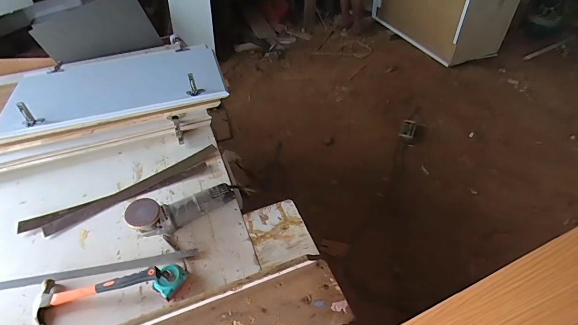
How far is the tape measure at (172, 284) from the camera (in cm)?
70.2
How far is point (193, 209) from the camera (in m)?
0.75
